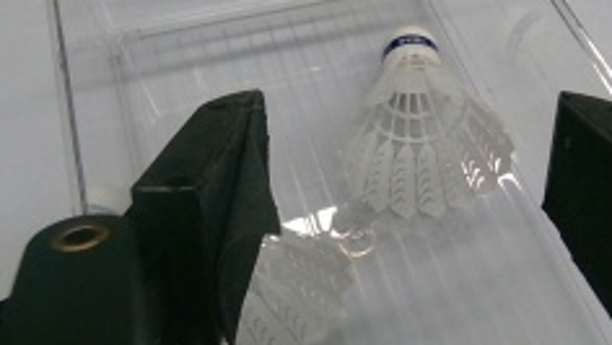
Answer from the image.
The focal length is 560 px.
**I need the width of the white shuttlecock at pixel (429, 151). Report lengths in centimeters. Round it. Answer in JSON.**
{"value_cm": 7}

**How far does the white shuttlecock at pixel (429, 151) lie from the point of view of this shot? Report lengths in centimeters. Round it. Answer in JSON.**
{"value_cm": 24}

